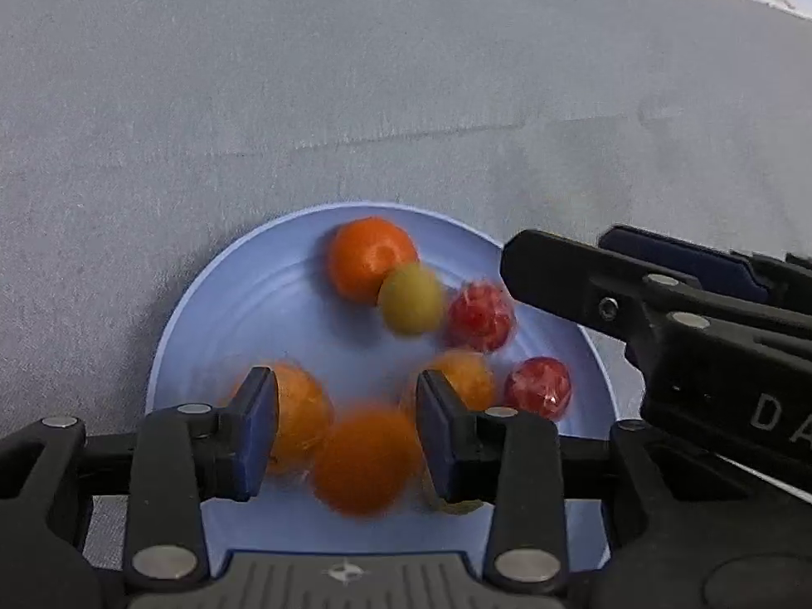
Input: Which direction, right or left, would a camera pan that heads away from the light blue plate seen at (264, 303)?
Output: Right
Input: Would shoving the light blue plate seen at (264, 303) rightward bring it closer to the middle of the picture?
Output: Yes
